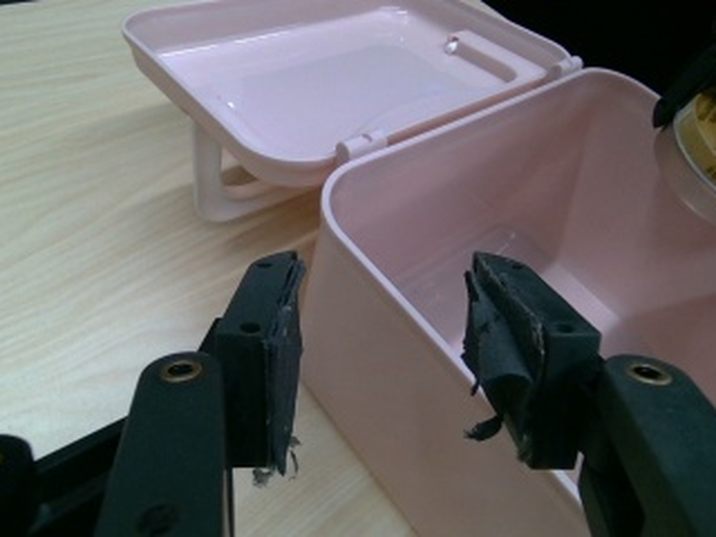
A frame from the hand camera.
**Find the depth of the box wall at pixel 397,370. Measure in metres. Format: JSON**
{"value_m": 0.170}

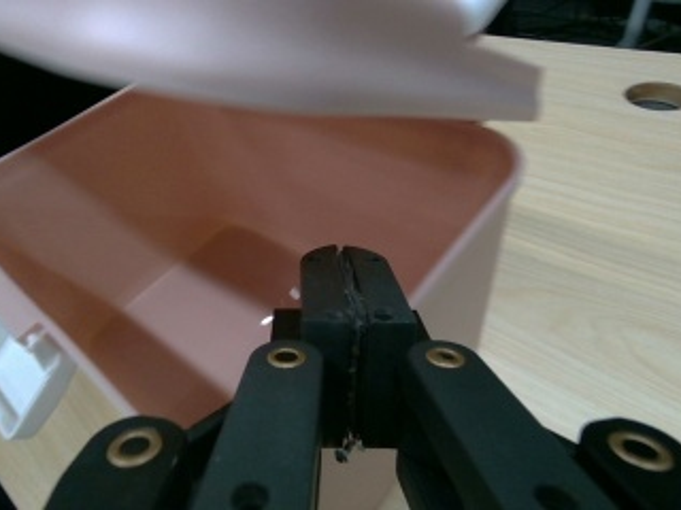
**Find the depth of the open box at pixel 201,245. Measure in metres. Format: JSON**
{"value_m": 0.339}

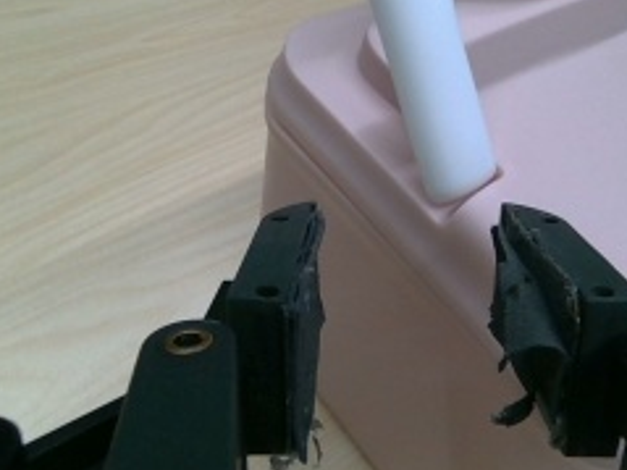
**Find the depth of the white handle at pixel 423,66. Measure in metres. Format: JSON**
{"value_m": 0.121}

